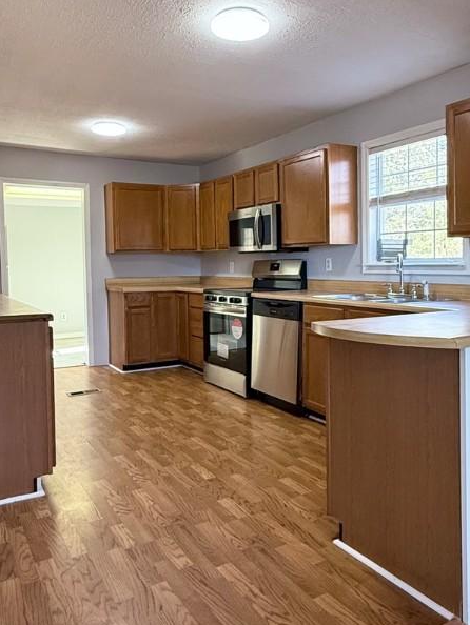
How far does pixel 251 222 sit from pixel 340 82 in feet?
5.43

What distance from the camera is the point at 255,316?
410cm

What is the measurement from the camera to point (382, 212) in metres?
3.76

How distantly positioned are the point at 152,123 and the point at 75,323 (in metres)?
4.58

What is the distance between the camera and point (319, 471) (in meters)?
2.68

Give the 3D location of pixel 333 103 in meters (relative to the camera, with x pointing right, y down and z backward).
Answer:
(0.77, -1.64, -3.73)

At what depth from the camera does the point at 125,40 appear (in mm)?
2597

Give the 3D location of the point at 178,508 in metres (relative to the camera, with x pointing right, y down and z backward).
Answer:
(-0.26, 0.91, -2.31)

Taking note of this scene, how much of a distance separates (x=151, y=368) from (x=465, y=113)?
3.93 metres

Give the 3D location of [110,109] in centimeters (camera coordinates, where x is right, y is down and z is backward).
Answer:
(-99, -162, -378)

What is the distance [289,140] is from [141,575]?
154 inches

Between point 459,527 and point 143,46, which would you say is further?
point 143,46

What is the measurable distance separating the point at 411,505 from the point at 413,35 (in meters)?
2.36

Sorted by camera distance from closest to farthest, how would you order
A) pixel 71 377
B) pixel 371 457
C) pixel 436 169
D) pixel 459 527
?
1. pixel 459 527
2. pixel 371 457
3. pixel 436 169
4. pixel 71 377

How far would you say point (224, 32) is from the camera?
240 cm

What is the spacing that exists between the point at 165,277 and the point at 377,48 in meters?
3.86

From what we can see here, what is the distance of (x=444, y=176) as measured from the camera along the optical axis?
3.25 m

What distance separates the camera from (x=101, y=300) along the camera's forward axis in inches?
222

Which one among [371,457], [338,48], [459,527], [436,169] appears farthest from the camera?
[436,169]

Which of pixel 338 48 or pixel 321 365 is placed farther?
pixel 321 365

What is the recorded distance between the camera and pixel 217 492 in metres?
2.47

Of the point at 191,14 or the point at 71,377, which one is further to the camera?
the point at 71,377

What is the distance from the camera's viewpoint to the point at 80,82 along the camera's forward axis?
319cm
